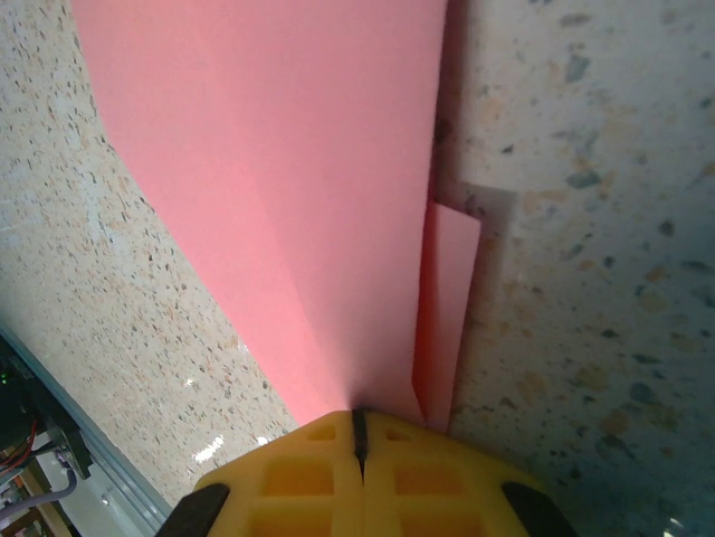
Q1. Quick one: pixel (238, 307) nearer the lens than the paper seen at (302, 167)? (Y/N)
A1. N

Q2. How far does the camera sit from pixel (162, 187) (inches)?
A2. Roughly 4.3 in from the viewpoint.

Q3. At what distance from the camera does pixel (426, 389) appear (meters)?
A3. Maybe 0.077 m.

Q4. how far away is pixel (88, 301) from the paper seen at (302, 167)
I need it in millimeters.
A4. They're about 165 mm apart.

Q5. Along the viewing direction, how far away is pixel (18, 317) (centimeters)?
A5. Roughly 33.0 cm.

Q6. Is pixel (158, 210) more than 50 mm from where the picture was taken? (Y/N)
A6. Y

